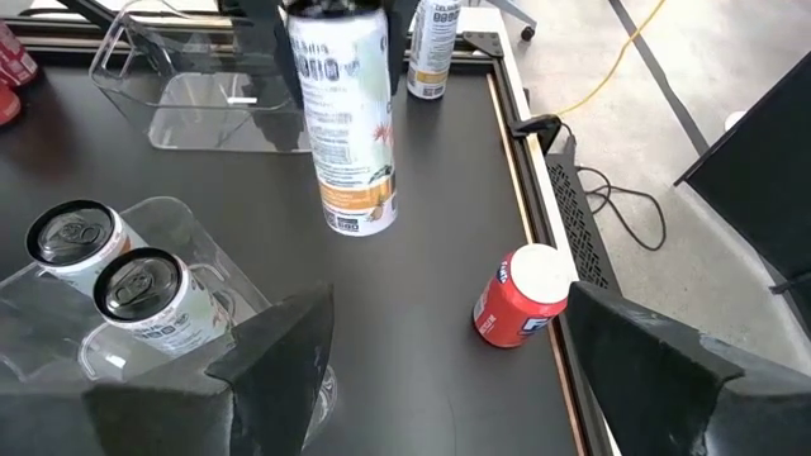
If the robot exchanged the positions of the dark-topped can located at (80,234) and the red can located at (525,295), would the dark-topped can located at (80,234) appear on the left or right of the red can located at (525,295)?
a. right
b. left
a
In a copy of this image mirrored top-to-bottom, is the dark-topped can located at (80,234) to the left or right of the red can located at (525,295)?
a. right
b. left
b
